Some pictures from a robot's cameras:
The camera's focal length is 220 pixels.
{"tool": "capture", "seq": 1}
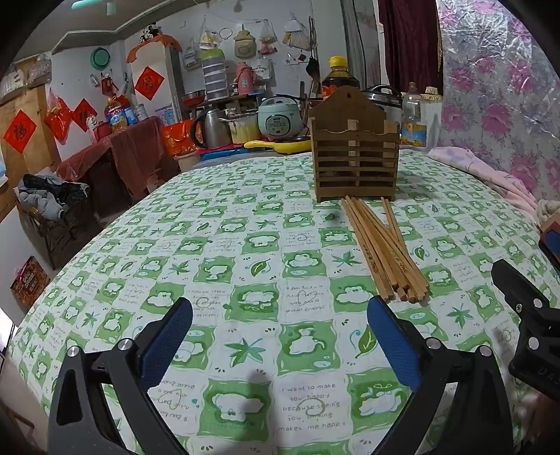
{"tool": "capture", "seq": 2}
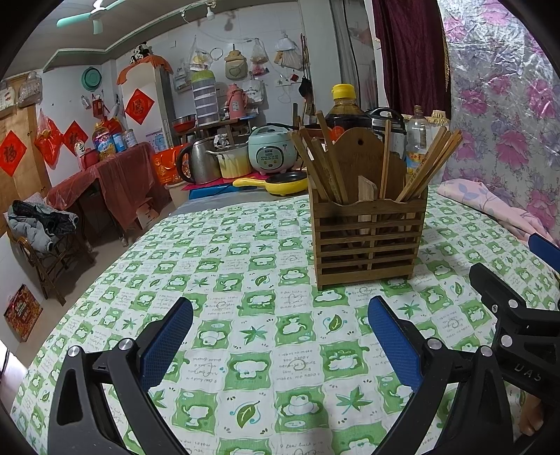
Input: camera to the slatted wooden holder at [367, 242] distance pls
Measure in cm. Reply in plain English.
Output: The slatted wooden holder at [367, 242] sits about 24 cm away.
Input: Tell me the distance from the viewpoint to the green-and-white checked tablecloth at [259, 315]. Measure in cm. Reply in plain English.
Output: Roughly 25 cm.
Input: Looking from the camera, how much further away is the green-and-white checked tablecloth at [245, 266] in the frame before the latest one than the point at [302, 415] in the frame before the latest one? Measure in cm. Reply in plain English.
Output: That's about 13 cm.
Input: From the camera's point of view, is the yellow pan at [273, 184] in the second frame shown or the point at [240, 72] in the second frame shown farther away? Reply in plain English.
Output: My answer is the point at [240, 72] in the second frame shown.
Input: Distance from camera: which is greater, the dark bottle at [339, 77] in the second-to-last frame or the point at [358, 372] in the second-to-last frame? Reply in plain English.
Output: Farther: the dark bottle at [339, 77] in the second-to-last frame
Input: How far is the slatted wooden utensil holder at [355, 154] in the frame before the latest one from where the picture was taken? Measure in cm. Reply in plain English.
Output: Somewhere near 30 cm.
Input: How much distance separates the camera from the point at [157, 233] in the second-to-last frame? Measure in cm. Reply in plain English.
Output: The depth is 31 cm.
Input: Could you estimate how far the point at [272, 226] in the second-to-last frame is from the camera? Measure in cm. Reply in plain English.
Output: Roughly 29 cm.
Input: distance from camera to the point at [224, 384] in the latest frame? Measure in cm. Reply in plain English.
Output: I'd estimate 16 cm.
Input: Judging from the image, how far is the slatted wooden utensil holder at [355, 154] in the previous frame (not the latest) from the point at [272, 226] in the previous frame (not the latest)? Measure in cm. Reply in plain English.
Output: My estimate is 17 cm.
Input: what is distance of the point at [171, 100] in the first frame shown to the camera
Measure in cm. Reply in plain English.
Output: Close to 178 cm.
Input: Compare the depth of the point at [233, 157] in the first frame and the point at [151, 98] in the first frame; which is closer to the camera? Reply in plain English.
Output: The point at [233, 157] in the first frame sits closer.
